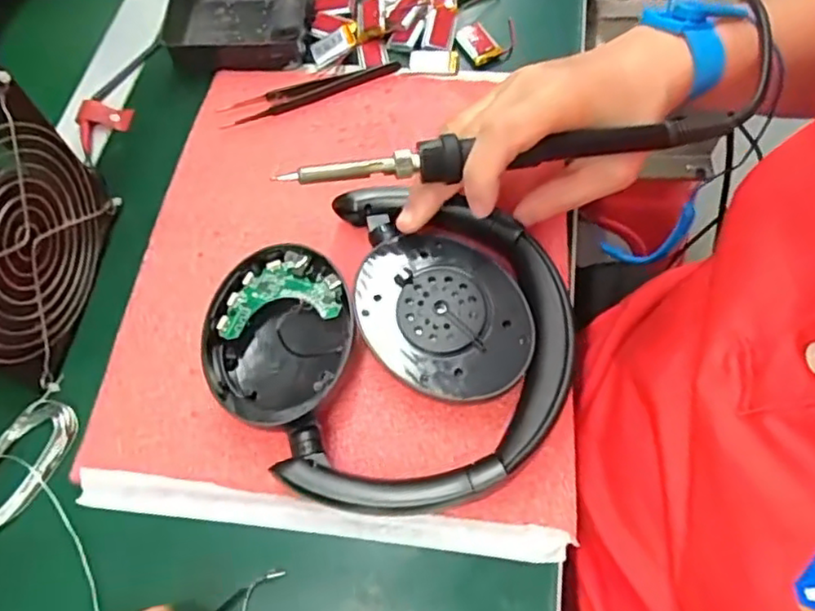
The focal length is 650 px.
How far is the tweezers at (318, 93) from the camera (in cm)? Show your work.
Edges: (233, 124), (400, 65)
Real span across the line of sight ≈ 11.4 cm
Apparent span = √((400 - 233)² + (124 - 65)²) = 177 px
Distance from the camera = focal length · real span / apparent span = 650 · 11.4 / 177 = 41.9 cm
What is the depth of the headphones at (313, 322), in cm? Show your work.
Edges: (200, 351), (575, 351)
Real span across the line of sight ≈ 17.9 cm
Apparent span = 575 - 200 = 375 px
Distance from the camera = focal length · real span / apparent span = 650 · 17.9 / 375 = 31.0 cm
